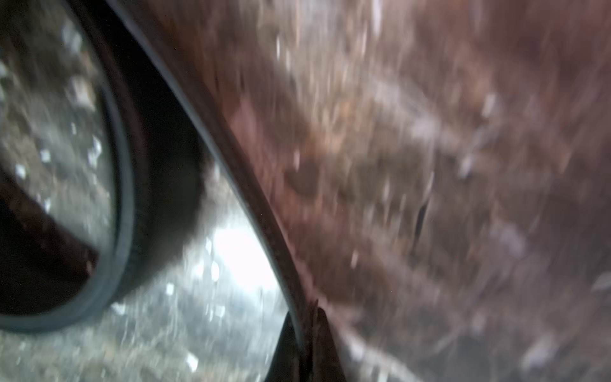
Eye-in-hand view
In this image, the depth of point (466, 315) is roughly 8.9 cm.
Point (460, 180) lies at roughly 8.1 cm from the camera.
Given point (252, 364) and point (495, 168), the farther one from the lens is point (252, 364).
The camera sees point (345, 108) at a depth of 8.3 cm.
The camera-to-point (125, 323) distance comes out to 11.9 cm.
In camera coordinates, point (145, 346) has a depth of 12.0 cm.
